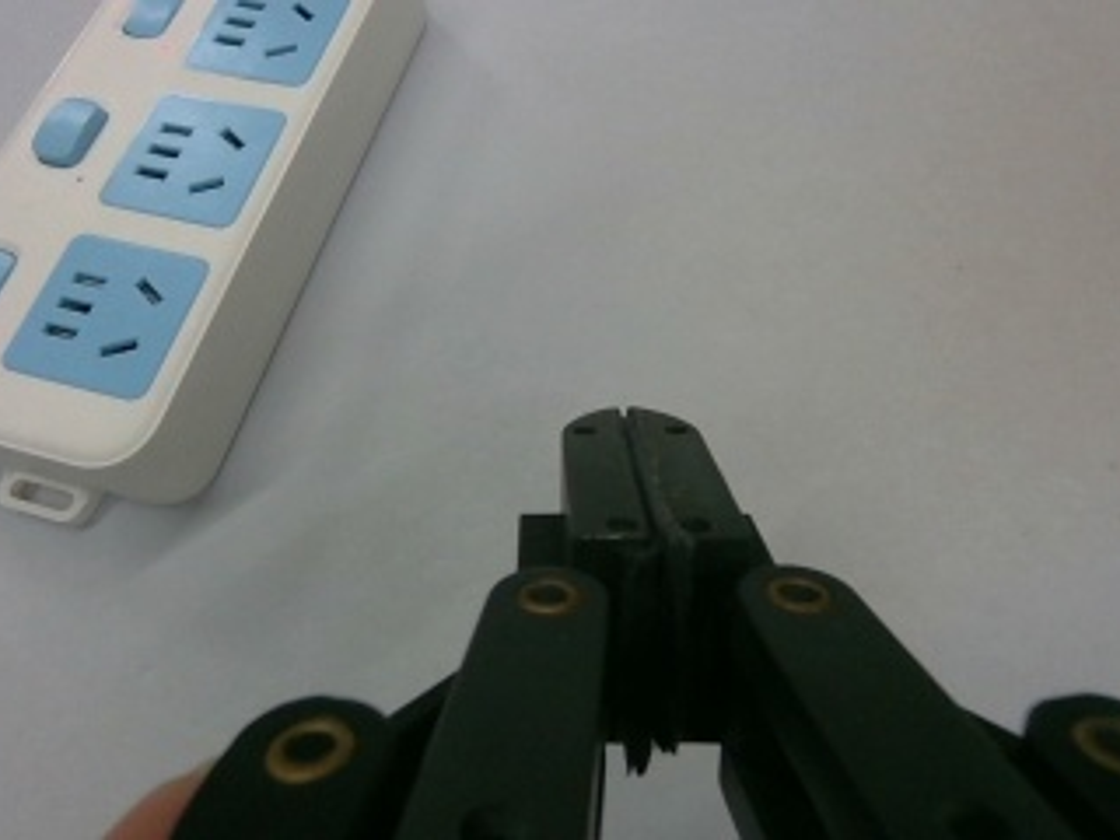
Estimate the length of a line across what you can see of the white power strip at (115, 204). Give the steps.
Actual size ≈ 7.5 cm
Opposite edges: (5, 149), (296, 294)
Size in the image = √((296 - 5)² + (294 - 149)²) = 325 px
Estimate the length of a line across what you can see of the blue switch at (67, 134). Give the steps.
Actual size ≈ 1.8 cm
Opposite edges: (42, 160), (96, 106)
Size in the image = √((96 - 42)² + (160 - 106)²) = 76 px
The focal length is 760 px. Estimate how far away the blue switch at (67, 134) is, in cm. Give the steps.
Depth = focal length × actual size / size in the image = 760 × 1.8 / 76 = 18.0 cm
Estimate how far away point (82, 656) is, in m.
0.16
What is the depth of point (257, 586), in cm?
16.5
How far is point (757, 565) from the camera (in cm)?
8.0
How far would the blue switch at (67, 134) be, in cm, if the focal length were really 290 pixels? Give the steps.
Depth = focal length × actual size / size in the image = 290 × 1.8 / 76 = 6.9 cm
